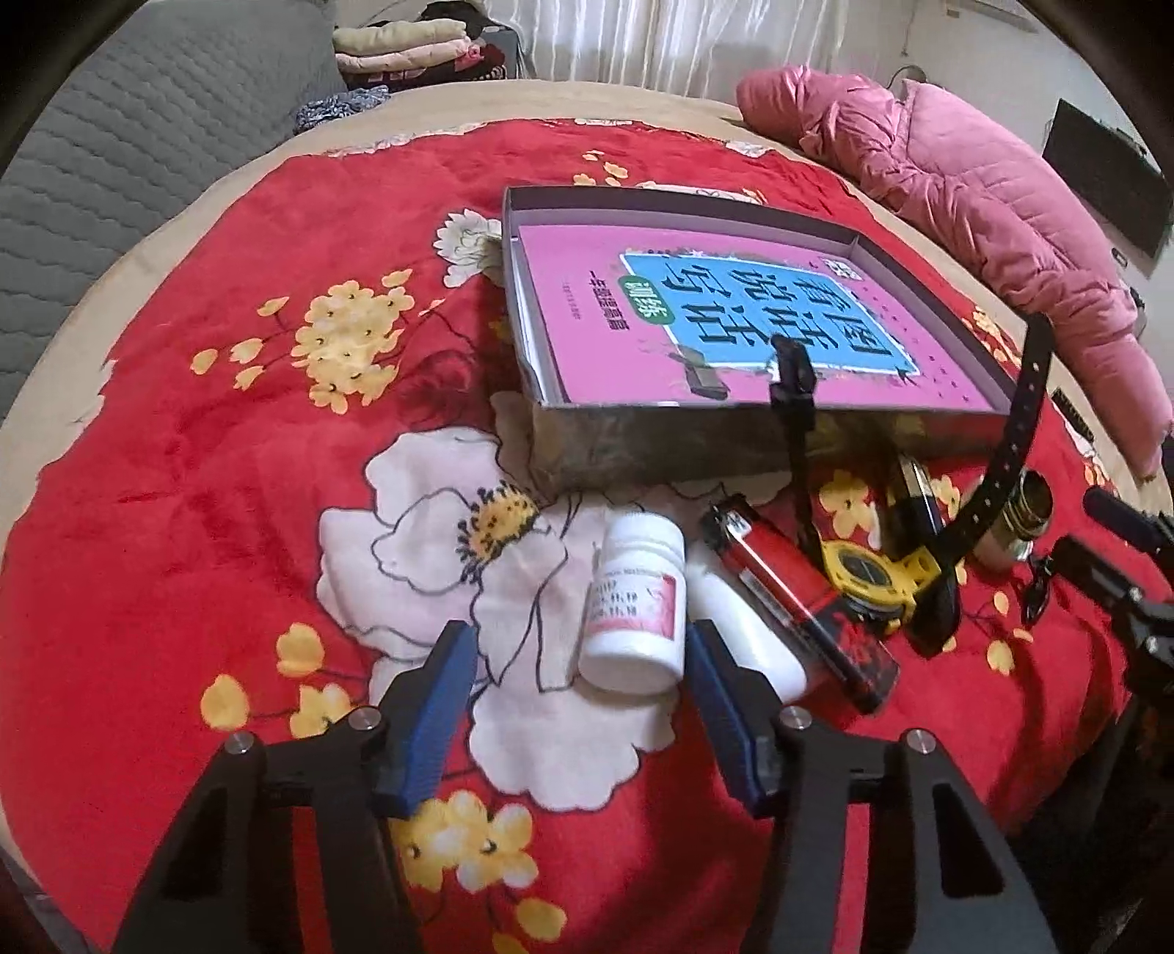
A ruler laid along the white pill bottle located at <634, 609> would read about 0.051 m.
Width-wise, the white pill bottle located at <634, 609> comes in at 0.026 m.
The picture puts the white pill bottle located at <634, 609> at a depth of 0.109 m.
